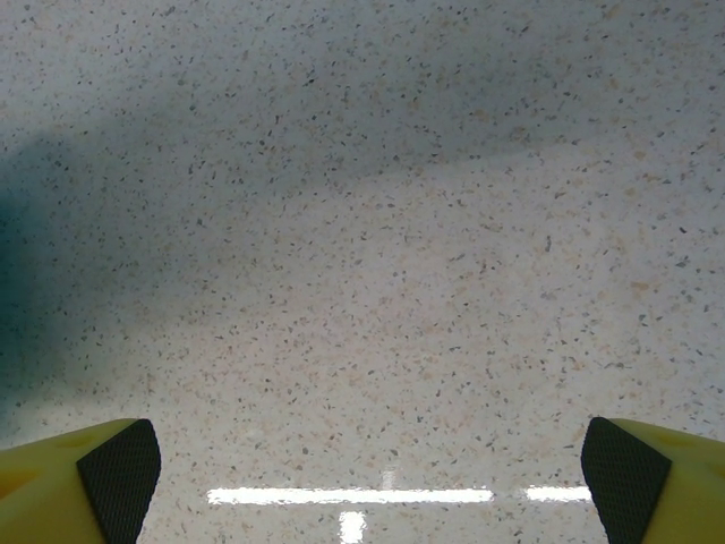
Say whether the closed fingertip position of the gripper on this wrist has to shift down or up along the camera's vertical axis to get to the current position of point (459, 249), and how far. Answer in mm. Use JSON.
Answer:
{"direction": "up", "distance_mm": 48}

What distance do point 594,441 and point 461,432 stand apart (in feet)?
0.47

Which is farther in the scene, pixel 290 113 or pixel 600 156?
pixel 290 113

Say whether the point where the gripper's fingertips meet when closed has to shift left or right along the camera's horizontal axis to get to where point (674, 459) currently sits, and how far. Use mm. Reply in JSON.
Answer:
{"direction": "right", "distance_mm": 48}

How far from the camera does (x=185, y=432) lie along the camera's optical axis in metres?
0.26

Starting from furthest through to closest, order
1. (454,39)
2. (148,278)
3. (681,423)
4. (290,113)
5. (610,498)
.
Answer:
1. (148,278)
2. (290,113)
3. (454,39)
4. (681,423)
5. (610,498)

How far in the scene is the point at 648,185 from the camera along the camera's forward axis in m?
0.20

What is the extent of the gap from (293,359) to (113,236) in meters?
0.14

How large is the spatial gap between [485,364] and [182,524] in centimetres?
20.5

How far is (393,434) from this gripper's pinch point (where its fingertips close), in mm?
150

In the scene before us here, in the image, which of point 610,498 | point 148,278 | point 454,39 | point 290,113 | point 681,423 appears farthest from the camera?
point 148,278

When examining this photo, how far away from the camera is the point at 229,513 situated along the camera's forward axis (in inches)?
10.15

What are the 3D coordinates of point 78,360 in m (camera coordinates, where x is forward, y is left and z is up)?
(0.282, 0.183, -0.054)

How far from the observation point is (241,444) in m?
0.26

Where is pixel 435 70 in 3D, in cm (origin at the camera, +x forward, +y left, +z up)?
(22.7, -3.7, 10.6)

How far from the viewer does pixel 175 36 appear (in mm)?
262

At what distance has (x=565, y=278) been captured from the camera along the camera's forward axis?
213mm

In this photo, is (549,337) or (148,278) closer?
(549,337)

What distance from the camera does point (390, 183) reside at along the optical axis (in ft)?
0.77

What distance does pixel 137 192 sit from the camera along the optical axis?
0.27 m

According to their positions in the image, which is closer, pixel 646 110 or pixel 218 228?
pixel 646 110

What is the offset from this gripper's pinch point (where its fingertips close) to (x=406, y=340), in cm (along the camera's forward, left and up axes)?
(13.9, -2.1, 0.1)

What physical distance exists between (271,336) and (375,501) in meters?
0.11

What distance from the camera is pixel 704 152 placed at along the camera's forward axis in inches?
7.83

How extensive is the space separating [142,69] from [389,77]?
0.15 m

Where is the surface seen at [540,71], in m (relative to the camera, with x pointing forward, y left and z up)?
(0.215, -0.086, 0.100)

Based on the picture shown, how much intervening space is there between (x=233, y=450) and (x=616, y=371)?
0.21 m
